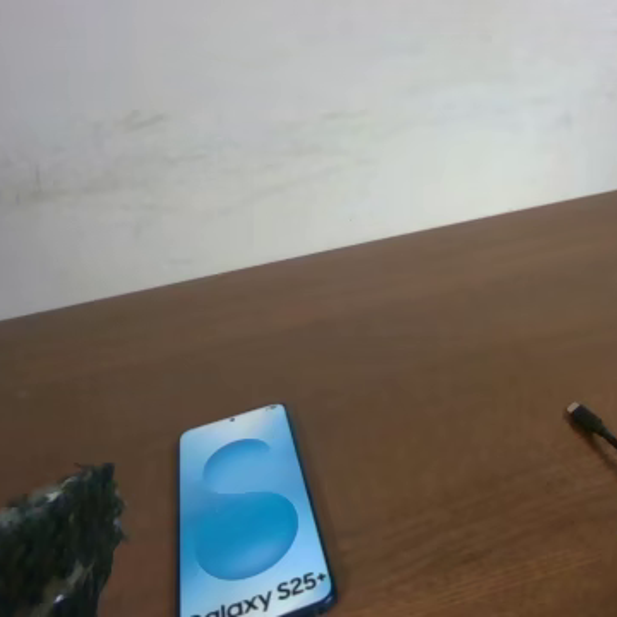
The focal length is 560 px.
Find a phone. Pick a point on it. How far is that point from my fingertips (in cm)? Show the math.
Where the fingertips would meet: at (377, 506), depth ≈ 9.5 cm
Phone: at (254, 564), depth ≈ 28.4 cm
Ahead = object depth - fingertip depth = 28.4 - 9.5 = 18.9 cm
Right of the fingertips ≈ -6.5 cm
Down from the fingertips ≈ 9.7 cm
Total distance = sqrt(ahead^2 + right^2 + down^2) = sqrt(18.9^2 + (-6.5)^2 + 9.7^2) = 22.2 cm
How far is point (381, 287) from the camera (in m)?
0.549
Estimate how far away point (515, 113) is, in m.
0.625
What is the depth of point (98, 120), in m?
0.527
